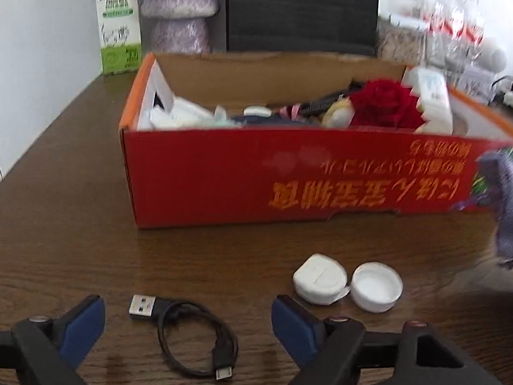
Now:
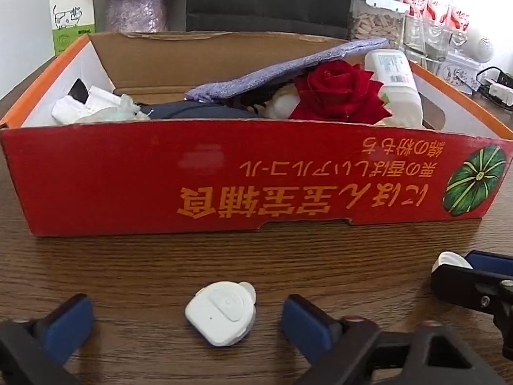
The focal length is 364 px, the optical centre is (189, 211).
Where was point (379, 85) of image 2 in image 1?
[416, 98]
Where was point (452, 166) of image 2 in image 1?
[477, 165]
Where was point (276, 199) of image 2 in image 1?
[345, 193]
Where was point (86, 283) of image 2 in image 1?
[193, 264]
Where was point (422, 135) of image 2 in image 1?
[454, 139]
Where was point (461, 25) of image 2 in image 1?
[476, 39]
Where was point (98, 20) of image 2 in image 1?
[144, 39]
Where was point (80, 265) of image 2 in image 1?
[186, 250]
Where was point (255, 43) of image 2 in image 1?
[301, 64]
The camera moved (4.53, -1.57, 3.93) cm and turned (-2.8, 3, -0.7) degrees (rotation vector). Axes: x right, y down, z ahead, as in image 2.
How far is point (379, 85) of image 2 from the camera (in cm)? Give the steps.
In image 1: (416, 98)
Lens distortion: too large to triangulate
Estimated depth ~ 19.2 cm
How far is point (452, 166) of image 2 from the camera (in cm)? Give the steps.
In image 1: (477, 165)
Lens distortion: too large to triangulate
Estimated depth ~ 18.0 cm
